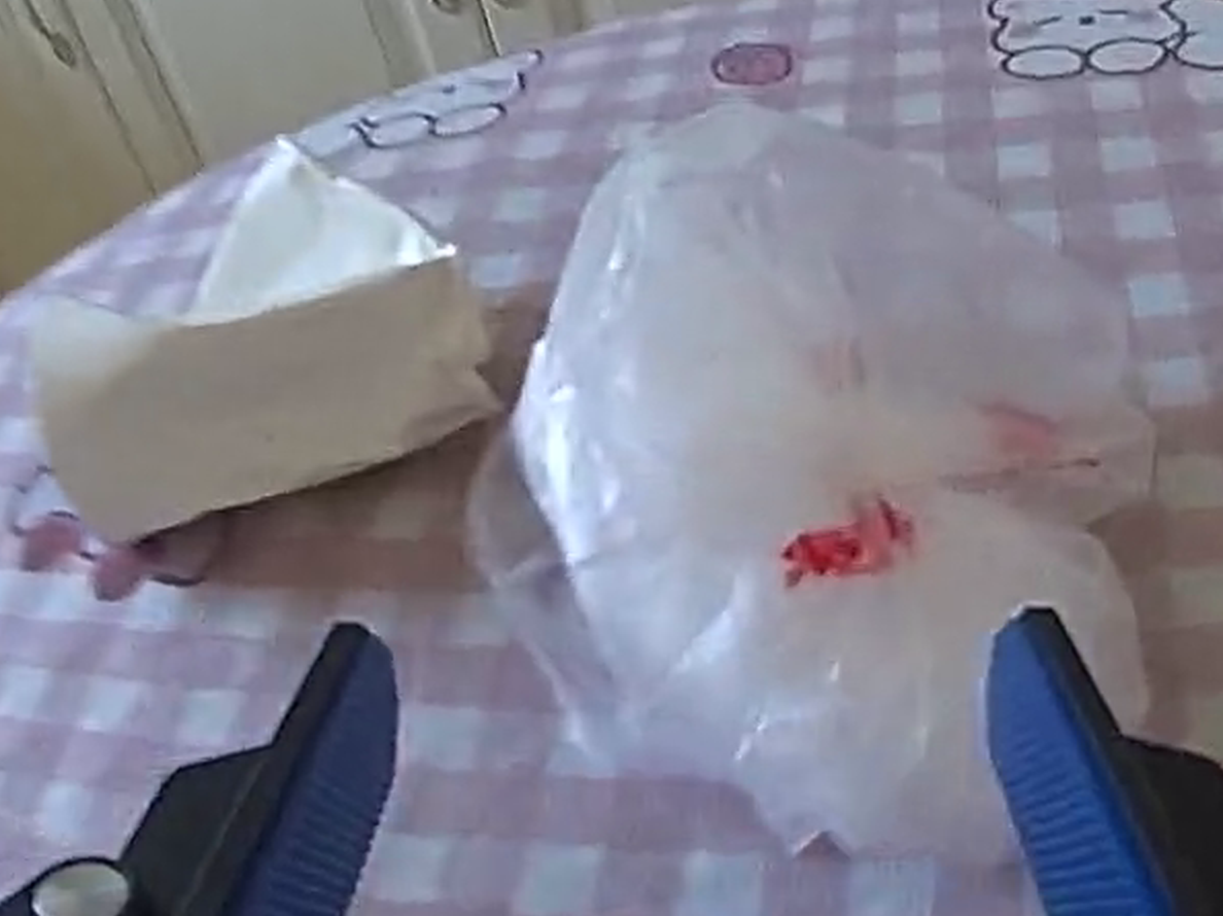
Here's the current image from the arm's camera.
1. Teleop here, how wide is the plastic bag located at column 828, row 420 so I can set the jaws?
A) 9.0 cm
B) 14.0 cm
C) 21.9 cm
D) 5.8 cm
A) 9.0 cm
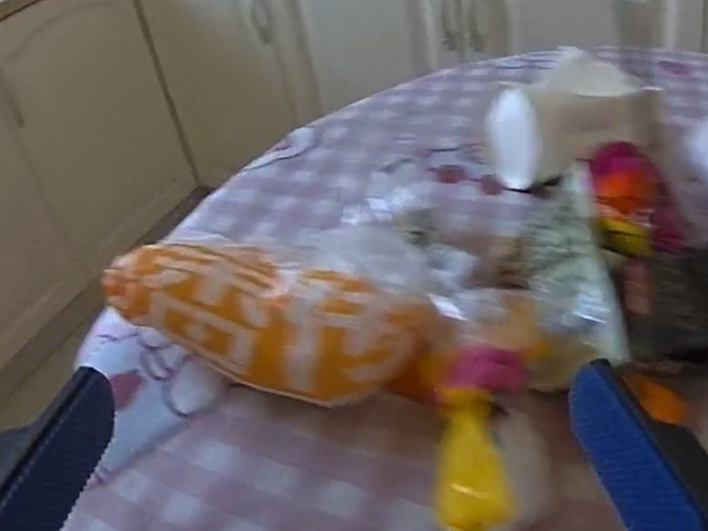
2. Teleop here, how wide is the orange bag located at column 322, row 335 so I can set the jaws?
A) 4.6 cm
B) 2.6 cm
A) 4.6 cm
